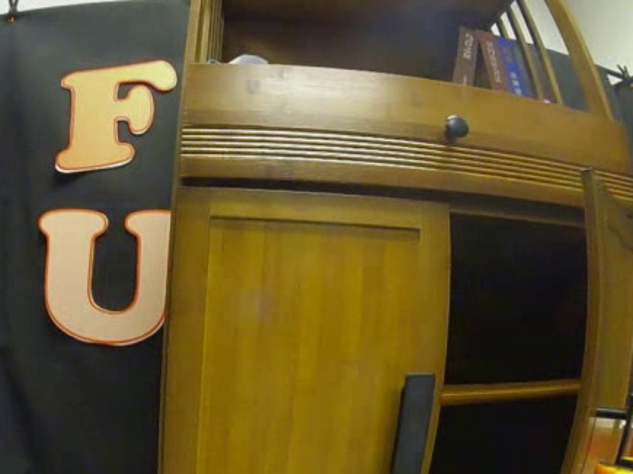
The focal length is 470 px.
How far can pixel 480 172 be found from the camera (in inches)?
18.96

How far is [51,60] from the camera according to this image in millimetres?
952

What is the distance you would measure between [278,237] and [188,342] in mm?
142

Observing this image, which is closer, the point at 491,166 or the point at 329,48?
the point at 491,166

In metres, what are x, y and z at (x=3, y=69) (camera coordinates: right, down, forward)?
(-0.752, -0.523, 0.922)

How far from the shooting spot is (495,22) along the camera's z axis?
83.1 centimetres

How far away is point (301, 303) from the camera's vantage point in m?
0.437

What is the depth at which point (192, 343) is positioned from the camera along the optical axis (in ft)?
1.348

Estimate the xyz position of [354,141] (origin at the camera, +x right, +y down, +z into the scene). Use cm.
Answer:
(4.2, -11.0, 46.6)

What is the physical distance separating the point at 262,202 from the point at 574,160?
1.261 ft

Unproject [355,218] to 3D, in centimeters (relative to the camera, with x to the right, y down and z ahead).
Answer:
(3.9, -2.0, 45.6)

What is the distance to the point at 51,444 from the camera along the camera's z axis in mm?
824

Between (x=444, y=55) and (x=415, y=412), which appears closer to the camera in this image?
(x=415, y=412)

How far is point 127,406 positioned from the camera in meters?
0.855

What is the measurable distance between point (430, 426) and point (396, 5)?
0.836 meters

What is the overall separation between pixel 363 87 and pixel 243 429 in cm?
41.9

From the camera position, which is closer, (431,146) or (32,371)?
(431,146)

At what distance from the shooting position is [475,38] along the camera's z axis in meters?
0.755

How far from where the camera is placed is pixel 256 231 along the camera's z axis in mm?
440

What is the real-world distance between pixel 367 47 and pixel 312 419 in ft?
2.614

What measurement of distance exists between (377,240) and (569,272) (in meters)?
0.375
